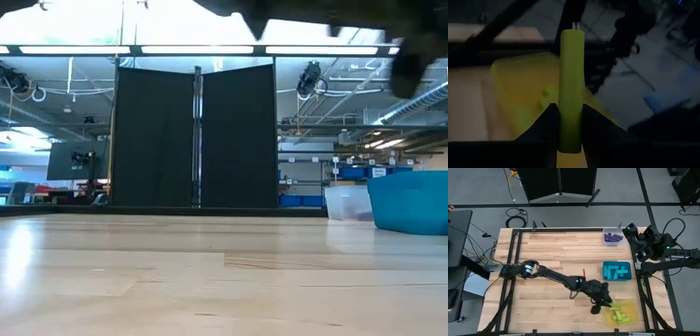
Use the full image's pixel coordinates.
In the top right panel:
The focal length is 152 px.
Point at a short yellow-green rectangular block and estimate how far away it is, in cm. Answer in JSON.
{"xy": [571, 89], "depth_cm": 8.8}
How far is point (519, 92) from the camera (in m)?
0.222
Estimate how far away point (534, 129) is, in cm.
6.7
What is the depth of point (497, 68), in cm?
22.9
